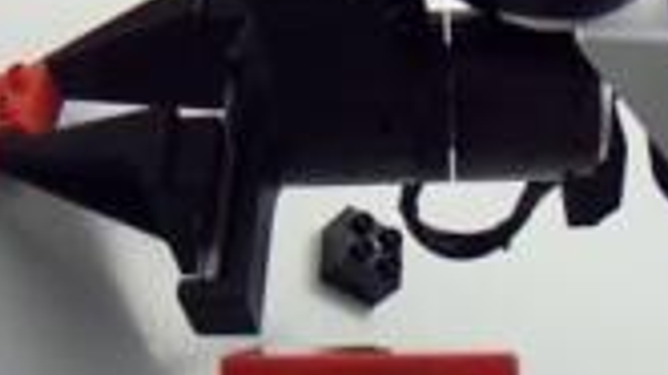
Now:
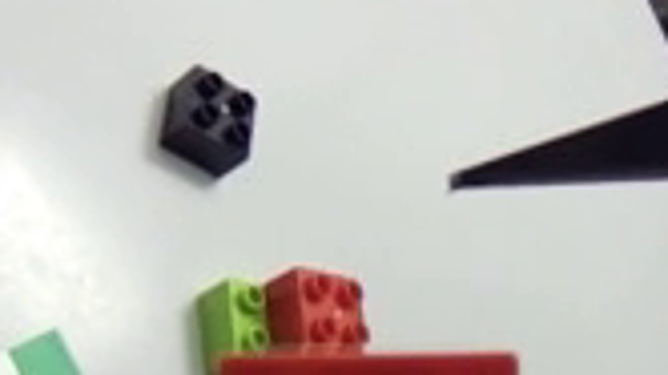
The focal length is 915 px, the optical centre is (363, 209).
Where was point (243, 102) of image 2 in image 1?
[391, 238]
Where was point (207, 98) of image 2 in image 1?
[361, 235]
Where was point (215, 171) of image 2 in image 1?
[370, 300]
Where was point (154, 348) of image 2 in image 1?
out of view
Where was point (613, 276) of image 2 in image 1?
out of view
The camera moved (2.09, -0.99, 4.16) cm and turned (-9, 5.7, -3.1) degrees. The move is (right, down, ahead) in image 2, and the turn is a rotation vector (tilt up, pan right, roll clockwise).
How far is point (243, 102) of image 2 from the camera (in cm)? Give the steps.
Match in image 1: (391, 238)
Lens distortion: small
With the camera's turn undone = (391, 238) rotated by (9, -5.7, 3.1) degrees = (302, 93)
Parallax in x = 302 − 243 = 59 px
Pixels from centre = 302 − 363 = -61 px
Depth = (focal length × move right − pixels from centre × move ahead) / parallax = (915 × 2.09 − (-61) × 4.16) / 59 = (1912.35 − (-253.76)) / 59 = 2166.11 / 59 = 36.7 cm
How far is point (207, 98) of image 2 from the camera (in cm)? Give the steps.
Match in image 1: (361, 235)
Lens distortion: small
With the camera's turn undone = (361, 235) rotated by (9, -5.7, 3.1) degrees = (272, 88)
Parallax in x = 272 − 207 = 65 px
Pixels from centre = 272 − 363 = -91 px
Depth = (focal length × move right − pixels from centre × move ahead) / parallax = (915 × 2.09 − (-91) × 4.16) / 65 = (1912.35 − (-378.56)) / 65 = 2290.91 / 65 = 35.2 cm
